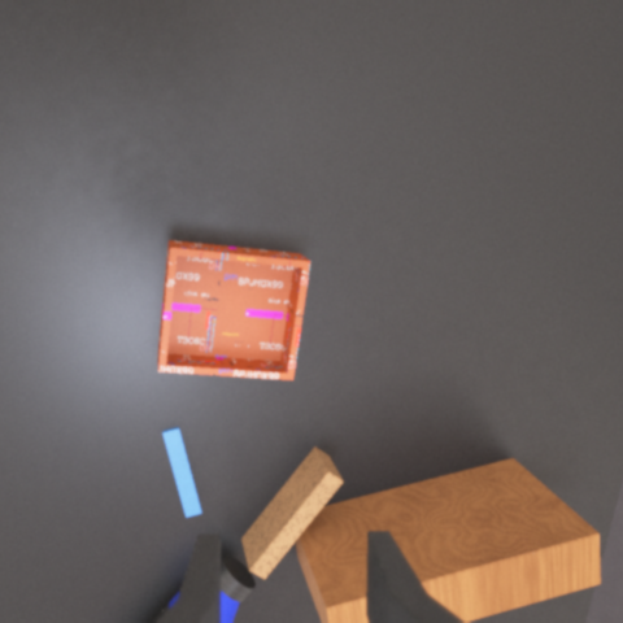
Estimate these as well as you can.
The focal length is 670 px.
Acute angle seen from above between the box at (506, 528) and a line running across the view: 9 degrees
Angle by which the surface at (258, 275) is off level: 0 degrees
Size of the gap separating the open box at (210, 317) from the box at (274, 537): 6.8 centimetres
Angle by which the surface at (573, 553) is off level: 0 degrees
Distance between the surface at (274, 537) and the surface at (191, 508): 6.5 centimetres
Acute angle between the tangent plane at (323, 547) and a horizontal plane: 90 degrees
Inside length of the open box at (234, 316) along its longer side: 7.9 centimetres
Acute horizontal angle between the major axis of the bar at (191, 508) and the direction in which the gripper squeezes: 78 degrees
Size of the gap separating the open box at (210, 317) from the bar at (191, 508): 5.0 centimetres
